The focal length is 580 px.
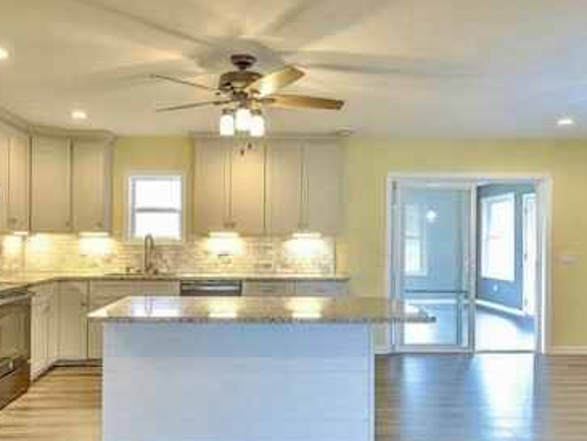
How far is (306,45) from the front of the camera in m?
3.53

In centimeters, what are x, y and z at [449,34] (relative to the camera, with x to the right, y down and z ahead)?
(87, -104, 338)

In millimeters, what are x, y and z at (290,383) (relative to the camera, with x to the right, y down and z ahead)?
(-18, 900, 3162)

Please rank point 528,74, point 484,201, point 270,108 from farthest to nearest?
1. point 484,201
2. point 270,108
3. point 528,74

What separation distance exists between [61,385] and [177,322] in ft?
8.86

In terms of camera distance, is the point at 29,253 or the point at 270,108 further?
the point at 29,253

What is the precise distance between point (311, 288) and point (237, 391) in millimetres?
2801

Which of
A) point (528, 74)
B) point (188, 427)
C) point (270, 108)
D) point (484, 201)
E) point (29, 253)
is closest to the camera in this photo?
point (188, 427)

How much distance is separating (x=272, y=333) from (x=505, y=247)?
799 centimetres

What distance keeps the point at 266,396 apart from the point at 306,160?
3.51 m

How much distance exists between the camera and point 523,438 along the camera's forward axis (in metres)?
3.67

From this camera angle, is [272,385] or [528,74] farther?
[528,74]

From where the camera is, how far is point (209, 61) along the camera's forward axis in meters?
3.80

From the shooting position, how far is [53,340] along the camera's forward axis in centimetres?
559

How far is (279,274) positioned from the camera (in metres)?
6.29

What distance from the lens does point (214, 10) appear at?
302cm

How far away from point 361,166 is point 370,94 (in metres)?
1.99

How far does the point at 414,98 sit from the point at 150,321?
2.98m

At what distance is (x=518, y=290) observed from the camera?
9734 millimetres

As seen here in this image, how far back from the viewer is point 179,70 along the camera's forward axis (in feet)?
13.0

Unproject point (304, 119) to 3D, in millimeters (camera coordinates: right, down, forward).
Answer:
(103, -934, 5573)

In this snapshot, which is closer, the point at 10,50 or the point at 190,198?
the point at 10,50

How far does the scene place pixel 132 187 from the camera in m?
6.47
